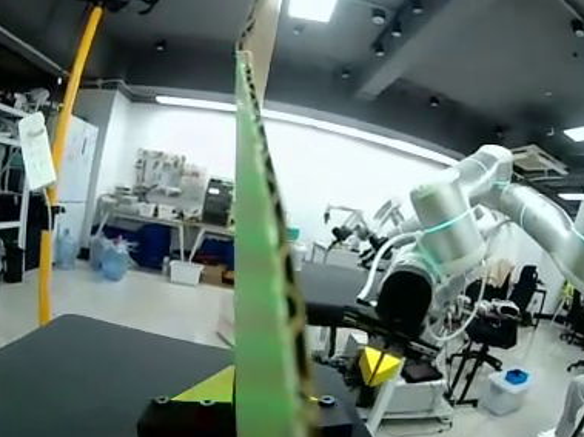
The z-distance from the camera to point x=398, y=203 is 8 ft.
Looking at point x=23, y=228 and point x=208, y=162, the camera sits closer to point x=23, y=228.
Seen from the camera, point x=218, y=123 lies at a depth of 16 ft.
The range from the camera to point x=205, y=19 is 11 ft.
